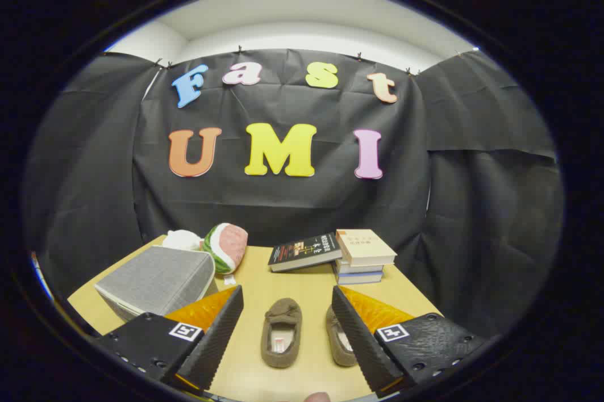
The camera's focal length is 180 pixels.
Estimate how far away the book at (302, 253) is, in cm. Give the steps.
Real size: about 25.9 cm
Edge pixels: (268, 262), (339, 244)
Size in the image = sqrt((339 - 268)^2 + (262 - 244)^2) = 73 px
Depth = focal length * real size / size in the image = 180 * 25.9 / 73 = 63.9 cm
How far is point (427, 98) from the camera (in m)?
0.736
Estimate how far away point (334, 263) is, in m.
0.620
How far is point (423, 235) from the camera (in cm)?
94.0
